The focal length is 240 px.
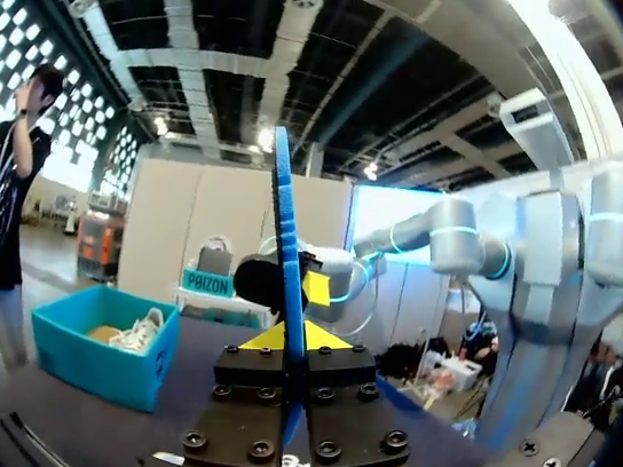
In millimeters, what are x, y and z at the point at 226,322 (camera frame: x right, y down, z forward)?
(-673, 711, 1755)

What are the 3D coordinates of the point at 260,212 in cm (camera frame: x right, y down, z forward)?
(-49.6, -20.6, 232.2)

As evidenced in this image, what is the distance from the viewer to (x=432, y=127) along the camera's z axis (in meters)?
4.844

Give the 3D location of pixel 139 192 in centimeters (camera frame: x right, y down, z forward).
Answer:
(-189.6, -44.6, 215.7)

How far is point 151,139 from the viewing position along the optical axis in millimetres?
6638

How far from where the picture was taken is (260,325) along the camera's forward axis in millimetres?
1790

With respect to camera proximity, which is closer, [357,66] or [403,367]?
[403,367]

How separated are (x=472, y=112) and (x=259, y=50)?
453.8cm

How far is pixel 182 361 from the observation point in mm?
553

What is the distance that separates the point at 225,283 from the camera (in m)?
1.701

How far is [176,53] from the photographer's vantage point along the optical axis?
3.371 metres

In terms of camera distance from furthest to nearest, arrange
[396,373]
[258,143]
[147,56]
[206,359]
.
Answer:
[258,143], [147,56], [396,373], [206,359]

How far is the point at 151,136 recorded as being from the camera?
6.480 m

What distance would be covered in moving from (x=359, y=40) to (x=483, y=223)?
4.282 m

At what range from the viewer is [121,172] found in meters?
6.020

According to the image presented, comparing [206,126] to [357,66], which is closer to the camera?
[357,66]

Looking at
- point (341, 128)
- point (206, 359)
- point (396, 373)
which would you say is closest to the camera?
point (206, 359)

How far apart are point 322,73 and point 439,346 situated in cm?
519.3

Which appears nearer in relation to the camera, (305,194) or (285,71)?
(305,194)

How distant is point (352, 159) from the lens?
709.1 cm

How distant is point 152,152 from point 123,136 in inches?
52.90

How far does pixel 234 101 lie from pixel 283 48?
8.864 ft

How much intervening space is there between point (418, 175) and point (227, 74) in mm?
5885
